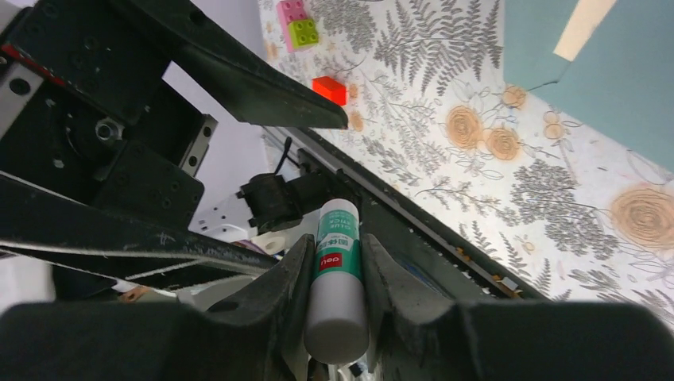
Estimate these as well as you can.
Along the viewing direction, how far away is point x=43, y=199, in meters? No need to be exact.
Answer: 0.12m
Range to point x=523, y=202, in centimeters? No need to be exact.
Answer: 28cm
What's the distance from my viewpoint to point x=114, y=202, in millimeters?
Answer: 154mm
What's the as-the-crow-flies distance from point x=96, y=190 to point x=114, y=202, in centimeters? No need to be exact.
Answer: 1cm
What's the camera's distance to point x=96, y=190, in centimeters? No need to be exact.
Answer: 15cm
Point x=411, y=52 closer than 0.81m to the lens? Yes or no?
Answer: yes
